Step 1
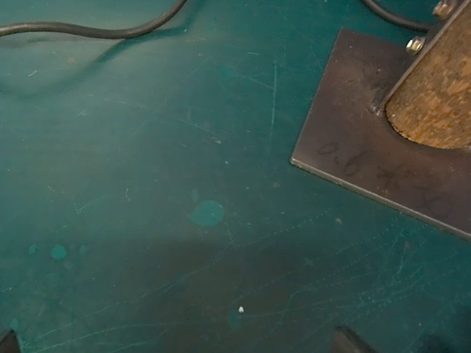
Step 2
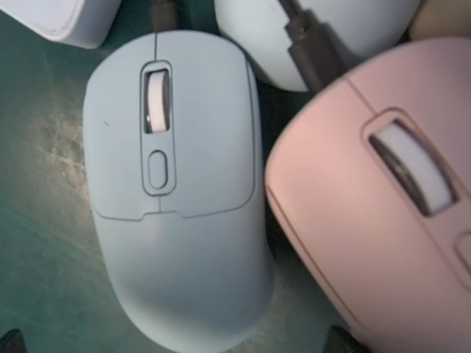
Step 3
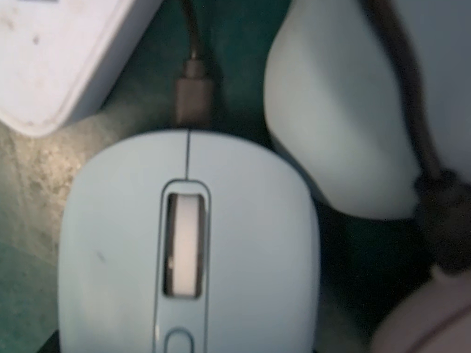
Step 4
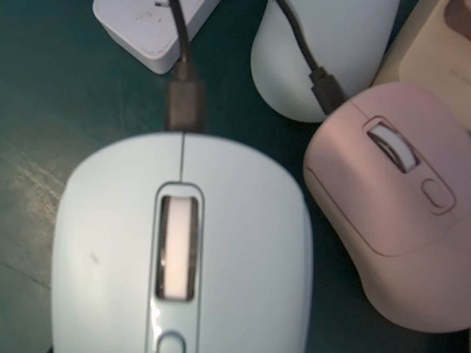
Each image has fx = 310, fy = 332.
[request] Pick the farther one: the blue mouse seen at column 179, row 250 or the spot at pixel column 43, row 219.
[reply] The spot at pixel column 43, row 219.
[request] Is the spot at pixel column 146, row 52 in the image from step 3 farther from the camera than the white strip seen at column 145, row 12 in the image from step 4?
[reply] Nope.
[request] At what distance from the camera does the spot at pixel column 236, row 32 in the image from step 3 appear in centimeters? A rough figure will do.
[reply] About 8 centimetres.
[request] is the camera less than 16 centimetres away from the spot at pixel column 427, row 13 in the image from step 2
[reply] Yep.
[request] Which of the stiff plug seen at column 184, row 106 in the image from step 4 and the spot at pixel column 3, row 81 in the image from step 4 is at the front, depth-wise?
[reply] The stiff plug seen at column 184, row 106 in the image from step 4.
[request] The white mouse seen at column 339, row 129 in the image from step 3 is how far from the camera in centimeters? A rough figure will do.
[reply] About 7 centimetres.
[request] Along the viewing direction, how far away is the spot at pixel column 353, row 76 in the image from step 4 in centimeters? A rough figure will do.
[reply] About 16 centimetres.
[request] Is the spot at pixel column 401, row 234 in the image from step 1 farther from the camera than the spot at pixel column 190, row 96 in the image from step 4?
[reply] Yep.
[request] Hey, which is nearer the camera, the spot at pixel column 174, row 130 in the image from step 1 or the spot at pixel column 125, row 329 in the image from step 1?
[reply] The spot at pixel column 125, row 329 in the image from step 1.
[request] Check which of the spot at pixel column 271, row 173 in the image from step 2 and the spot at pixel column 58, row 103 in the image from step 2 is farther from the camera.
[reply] The spot at pixel column 58, row 103 in the image from step 2.
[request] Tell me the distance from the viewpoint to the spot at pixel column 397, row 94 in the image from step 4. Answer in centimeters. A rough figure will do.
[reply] About 15 centimetres.
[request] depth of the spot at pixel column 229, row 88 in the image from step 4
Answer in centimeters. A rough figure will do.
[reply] About 17 centimetres.
